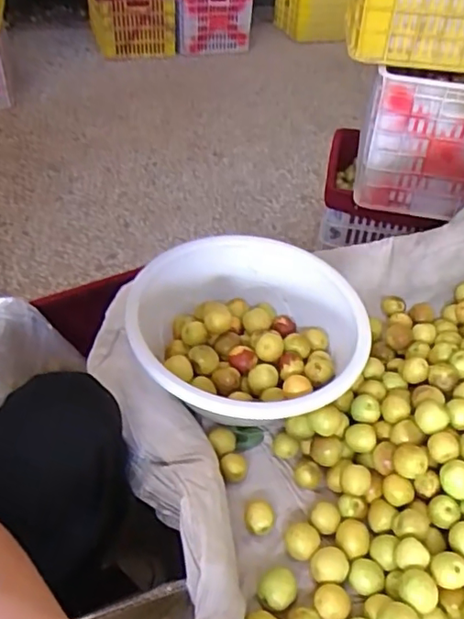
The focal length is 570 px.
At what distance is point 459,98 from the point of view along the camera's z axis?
1066 millimetres

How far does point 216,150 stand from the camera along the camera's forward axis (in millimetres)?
1991

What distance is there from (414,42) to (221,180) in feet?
2.94

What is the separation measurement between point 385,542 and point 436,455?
105mm

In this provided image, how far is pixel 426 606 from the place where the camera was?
48.6 centimetres

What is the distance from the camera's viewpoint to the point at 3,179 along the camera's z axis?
1.83 metres

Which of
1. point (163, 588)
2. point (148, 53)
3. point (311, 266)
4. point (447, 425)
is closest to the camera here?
point (163, 588)

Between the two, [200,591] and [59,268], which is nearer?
[200,591]

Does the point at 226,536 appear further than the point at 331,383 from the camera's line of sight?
No

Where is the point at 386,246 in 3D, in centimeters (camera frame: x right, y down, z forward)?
(23.8, -9.7, 87.0)

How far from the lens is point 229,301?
2.600 feet

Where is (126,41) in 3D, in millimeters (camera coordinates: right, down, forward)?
(-474, -1199, 2601)

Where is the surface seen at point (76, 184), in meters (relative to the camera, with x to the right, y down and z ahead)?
(-0.489, -0.392, 1.818)

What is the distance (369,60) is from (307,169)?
88.1 centimetres

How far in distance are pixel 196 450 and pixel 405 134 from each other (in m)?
0.82

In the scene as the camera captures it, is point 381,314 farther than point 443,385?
Yes

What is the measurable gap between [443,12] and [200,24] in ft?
6.11

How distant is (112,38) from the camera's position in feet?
8.61

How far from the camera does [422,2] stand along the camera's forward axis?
101.4 centimetres

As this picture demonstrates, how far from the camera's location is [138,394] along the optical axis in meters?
0.66

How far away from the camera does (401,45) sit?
42.23 inches

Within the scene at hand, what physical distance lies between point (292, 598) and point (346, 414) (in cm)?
21.1

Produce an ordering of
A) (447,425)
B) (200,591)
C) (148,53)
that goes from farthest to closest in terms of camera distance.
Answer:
1. (148,53)
2. (447,425)
3. (200,591)
